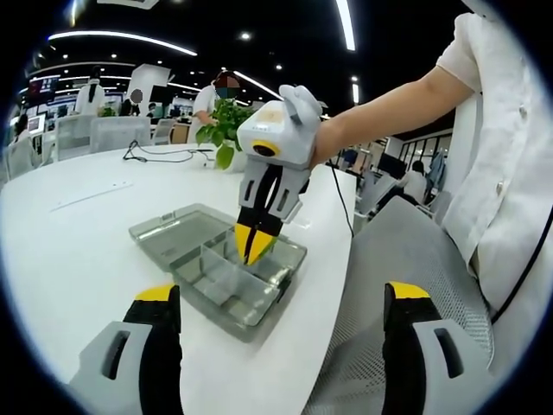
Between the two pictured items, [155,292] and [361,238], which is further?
[361,238]

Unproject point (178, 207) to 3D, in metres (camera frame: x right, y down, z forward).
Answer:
(-0.227, 0.003, 0.360)

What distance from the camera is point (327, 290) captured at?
25.3 cm

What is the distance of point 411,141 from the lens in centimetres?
460.0

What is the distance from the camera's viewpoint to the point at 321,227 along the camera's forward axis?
0.452m

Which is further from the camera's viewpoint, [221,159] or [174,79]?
[174,79]

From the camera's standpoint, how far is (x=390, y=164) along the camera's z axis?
2.852 metres

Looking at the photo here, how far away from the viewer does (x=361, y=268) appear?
301 mm

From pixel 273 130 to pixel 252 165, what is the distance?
0.250 feet

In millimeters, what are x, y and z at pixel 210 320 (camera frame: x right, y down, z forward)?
(-78, 126, 163)

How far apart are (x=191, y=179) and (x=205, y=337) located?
19.65 inches

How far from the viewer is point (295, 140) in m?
0.158

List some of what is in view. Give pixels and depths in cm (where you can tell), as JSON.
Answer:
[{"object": "plant", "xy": [226, 130], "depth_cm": 62.2}, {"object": "box", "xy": [226, 309]}]

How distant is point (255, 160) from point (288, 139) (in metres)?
0.072

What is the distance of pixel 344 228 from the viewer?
1.593 ft

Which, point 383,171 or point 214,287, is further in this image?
point 383,171

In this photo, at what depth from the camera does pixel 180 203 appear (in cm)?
37.9

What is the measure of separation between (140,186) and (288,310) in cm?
48.0
